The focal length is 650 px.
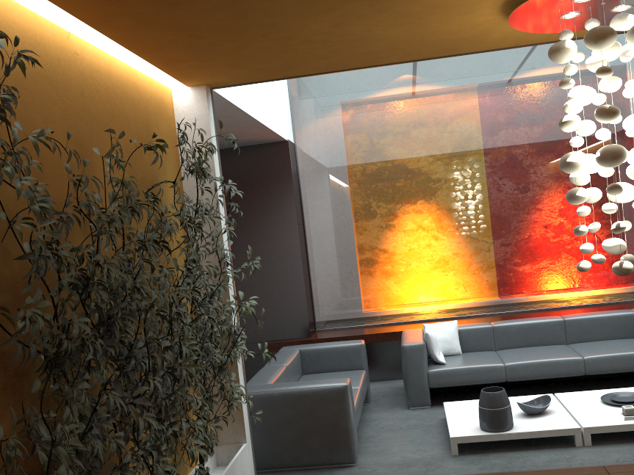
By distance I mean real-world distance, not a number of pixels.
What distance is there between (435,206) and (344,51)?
4191 millimetres

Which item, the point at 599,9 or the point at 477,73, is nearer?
the point at 599,9

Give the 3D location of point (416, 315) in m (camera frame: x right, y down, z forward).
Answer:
(1.25, 0.98, 8.17)

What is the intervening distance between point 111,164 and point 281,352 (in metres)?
3.87

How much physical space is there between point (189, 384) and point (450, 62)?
20.4 ft

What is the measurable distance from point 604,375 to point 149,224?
554 cm

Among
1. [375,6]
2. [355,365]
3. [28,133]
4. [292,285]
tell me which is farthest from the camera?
[292,285]

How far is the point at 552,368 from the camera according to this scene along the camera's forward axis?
6.23 m

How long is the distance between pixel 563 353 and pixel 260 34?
4.53 meters

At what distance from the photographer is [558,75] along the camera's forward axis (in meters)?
7.87

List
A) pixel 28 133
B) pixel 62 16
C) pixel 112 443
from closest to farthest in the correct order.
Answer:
pixel 112 443 < pixel 28 133 < pixel 62 16

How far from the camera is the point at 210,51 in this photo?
12.8 feet

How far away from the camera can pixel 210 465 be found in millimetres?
4583

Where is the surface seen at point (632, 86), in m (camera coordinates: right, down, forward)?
(1.68, -0.80, 3.43)

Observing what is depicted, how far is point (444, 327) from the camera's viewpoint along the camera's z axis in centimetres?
695

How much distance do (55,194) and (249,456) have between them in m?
2.59

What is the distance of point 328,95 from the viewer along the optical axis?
8.26 metres

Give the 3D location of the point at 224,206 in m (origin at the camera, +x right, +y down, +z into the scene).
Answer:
(-0.68, -0.23, 4.82)

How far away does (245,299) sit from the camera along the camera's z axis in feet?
26.2

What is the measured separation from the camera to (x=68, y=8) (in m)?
3.02

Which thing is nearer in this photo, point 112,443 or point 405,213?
point 112,443

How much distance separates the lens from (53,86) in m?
3.11
